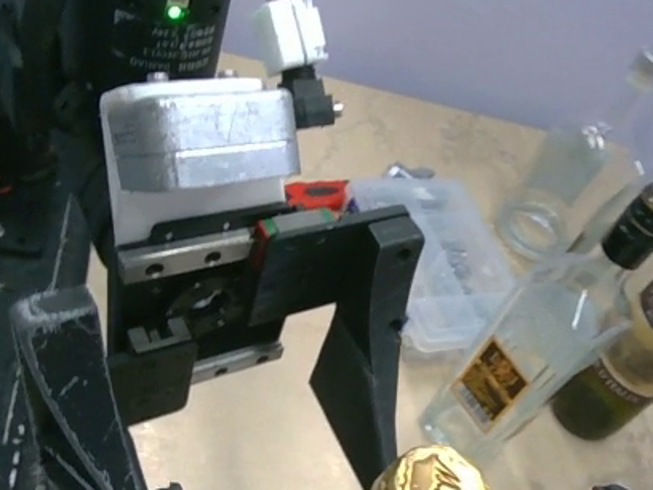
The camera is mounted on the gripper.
- the label at 488,389 width: 0.041 m
- camera-to-wine bottle at 544,333 distance: 0.453 m
